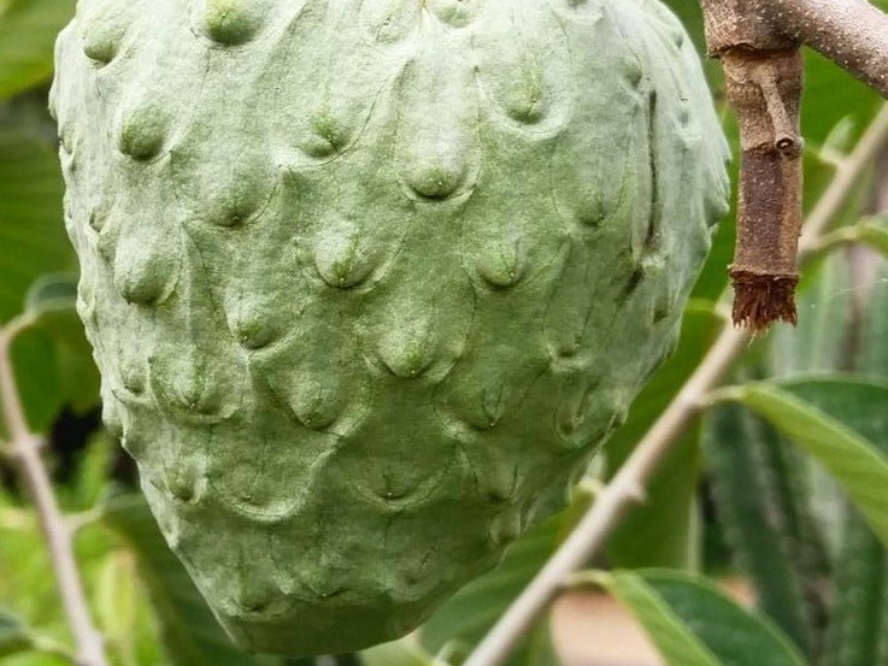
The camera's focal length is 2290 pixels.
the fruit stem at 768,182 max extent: 4cm.
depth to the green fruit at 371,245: 34cm.
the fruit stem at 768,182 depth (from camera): 29cm.
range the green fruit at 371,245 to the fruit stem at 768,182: 7cm.
